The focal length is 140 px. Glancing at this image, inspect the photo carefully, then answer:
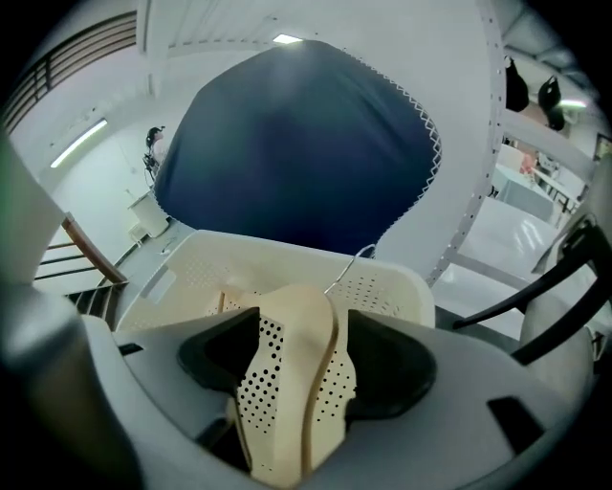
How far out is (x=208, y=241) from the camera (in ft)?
0.773

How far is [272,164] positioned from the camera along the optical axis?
0.186 meters

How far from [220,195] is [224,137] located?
0.319 feet

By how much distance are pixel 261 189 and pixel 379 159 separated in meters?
0.167

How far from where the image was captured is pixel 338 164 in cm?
16.6

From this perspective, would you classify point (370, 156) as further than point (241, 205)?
No

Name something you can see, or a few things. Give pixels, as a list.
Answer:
- wire hook [346, 269]

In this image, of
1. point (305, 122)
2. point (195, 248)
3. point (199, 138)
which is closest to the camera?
point (305, 122)

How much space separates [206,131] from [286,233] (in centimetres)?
22.5

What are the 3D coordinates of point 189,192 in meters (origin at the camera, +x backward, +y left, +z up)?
(-0.228, 0.220, 0.092)

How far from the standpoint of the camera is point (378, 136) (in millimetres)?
133

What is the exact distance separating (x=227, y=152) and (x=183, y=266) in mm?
218

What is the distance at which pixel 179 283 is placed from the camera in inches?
8.59

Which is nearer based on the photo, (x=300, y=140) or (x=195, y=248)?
(x=300, y=140)

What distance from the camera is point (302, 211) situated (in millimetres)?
216

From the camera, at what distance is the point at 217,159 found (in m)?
0.196

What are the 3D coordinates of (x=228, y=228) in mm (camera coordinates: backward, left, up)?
(-261, 148, 24)

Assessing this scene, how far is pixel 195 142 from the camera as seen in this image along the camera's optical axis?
0.188 meters
